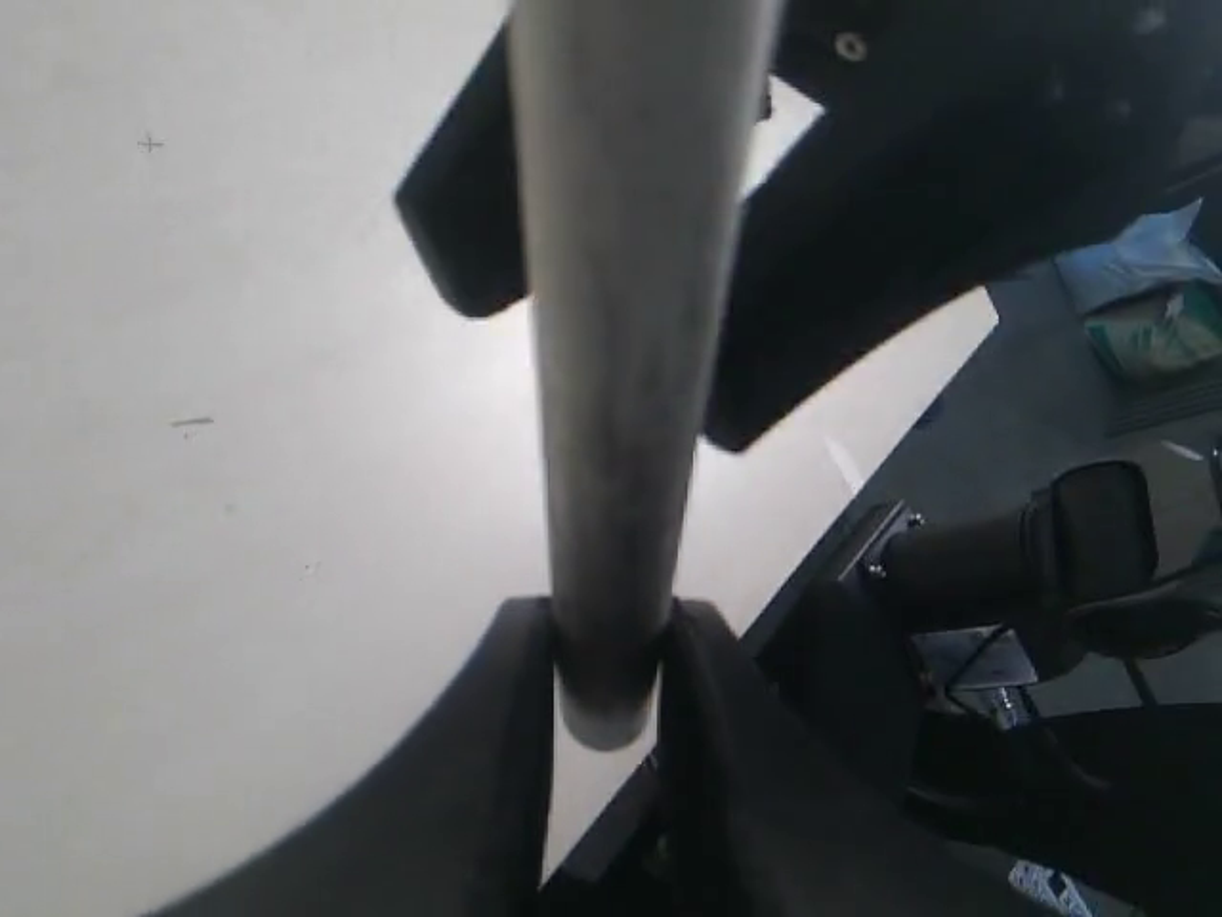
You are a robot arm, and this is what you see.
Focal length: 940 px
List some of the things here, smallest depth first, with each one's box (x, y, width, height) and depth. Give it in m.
- plastic bag: [1085, 285, 137, 97]; 3.517 m
- plastic bag: [1054, 199, 168, 116]; 3.535 m

